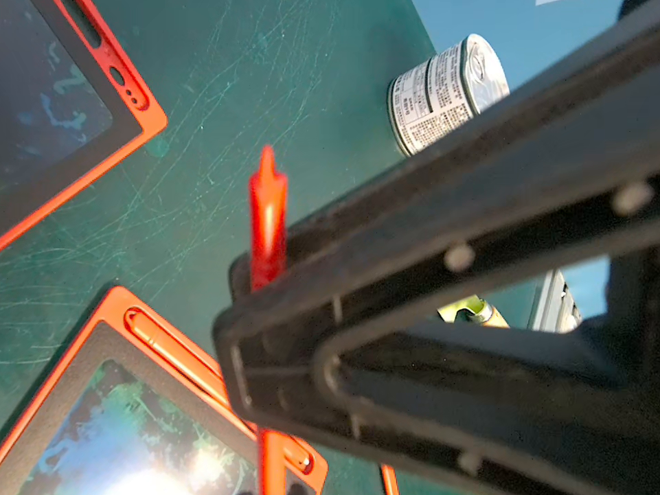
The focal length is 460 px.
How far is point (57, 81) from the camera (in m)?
0.18
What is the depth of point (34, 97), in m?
0.17
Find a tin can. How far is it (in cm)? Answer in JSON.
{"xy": [442, 93], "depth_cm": 31.0}
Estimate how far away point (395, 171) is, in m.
0.06
